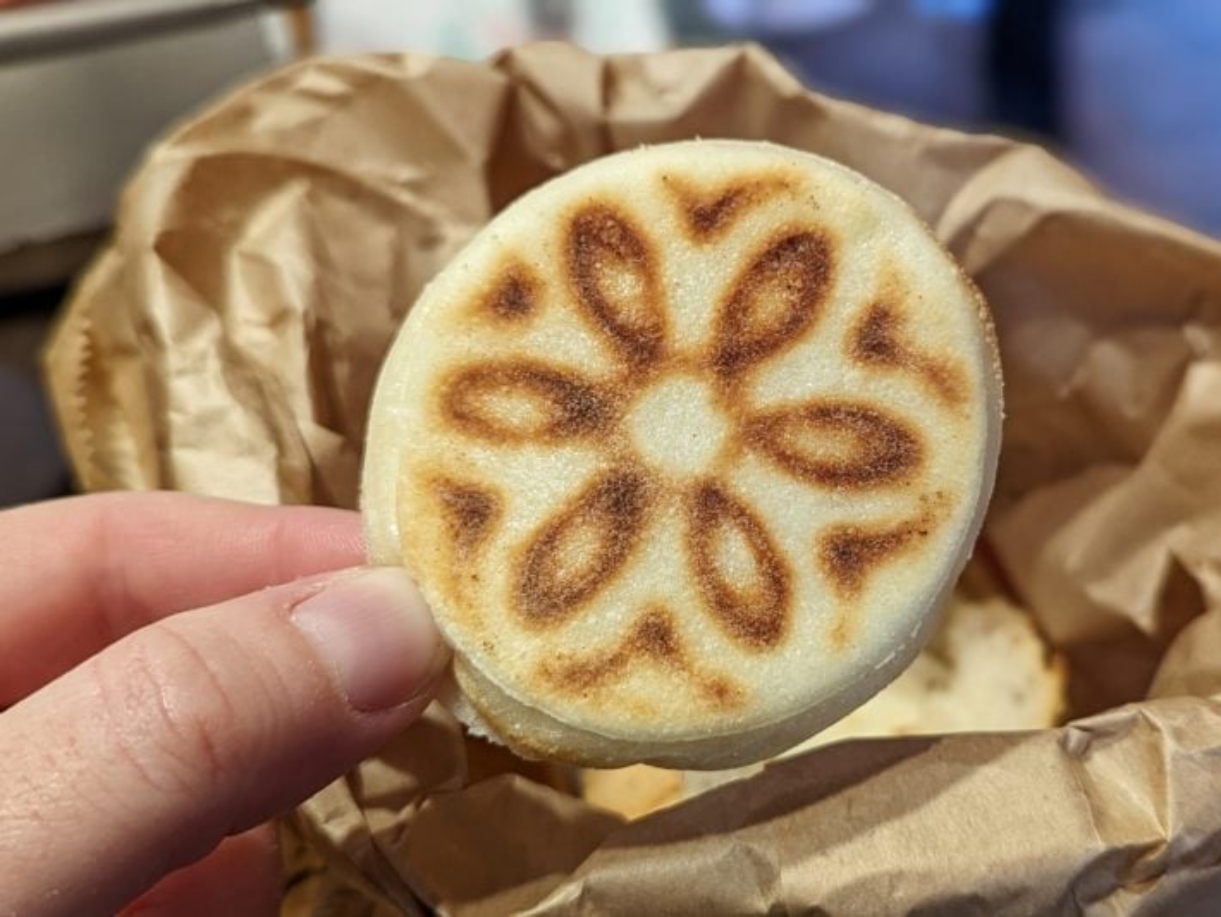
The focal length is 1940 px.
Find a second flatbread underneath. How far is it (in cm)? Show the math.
Pixel: (917, 702)
Endpoints: (594, 802), (1048, 654)
Apparent size = √((1048 - 594)² + (802 - 654)²) = 478 px
True size ≈ 7.0 cm
Depth = focal length × true size / apparent size = 1940 × 7.0 / 478 = 28.4 cm
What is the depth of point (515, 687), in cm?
21.2
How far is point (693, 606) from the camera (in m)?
0.217
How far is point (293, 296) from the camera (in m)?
0.264
